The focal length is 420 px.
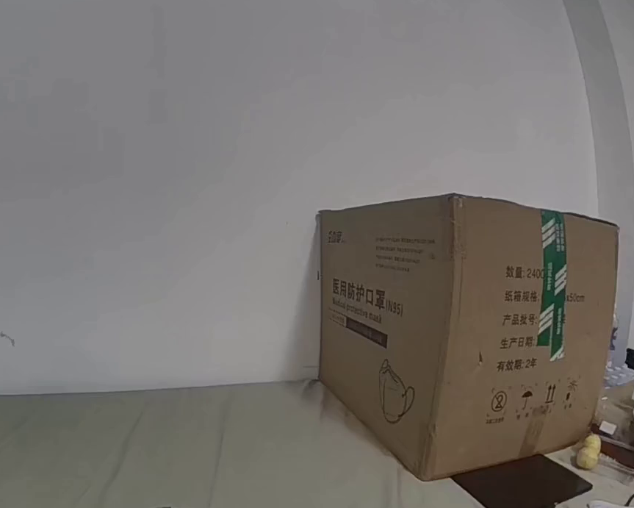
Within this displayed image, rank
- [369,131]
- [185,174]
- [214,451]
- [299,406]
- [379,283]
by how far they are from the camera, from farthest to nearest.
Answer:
[369,131] → [185,174] → [299,406] → [379,283] → [214,451]

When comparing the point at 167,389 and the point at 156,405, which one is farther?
the point at 167,389

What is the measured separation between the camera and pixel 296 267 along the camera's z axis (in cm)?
122.2

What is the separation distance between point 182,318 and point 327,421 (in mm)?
487

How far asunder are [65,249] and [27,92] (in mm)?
478

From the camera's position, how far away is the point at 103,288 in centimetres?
102.3

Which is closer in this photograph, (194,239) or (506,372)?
(506,372)

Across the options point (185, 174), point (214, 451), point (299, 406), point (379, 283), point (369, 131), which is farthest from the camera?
point (369, 131)

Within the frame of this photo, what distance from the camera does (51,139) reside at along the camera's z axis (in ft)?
3.157

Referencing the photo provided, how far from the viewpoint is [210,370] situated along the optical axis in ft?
3.724

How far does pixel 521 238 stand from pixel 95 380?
3.602ft

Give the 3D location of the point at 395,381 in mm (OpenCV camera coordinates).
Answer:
(168, 247, 830)

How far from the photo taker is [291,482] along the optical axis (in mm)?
648

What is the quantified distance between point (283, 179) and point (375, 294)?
0.449m

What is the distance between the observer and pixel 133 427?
2.609 feet

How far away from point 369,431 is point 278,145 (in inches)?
30.98

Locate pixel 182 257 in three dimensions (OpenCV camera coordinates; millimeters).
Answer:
(-362, 5, 1102)

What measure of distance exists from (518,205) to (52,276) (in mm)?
1108

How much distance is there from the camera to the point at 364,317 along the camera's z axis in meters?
0.982

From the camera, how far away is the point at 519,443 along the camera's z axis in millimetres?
770

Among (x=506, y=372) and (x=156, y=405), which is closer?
(x=506, y=372)

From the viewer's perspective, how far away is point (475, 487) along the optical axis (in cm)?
66.7

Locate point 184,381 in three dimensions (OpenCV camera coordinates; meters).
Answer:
(-0.370, 0.361, 1.107)
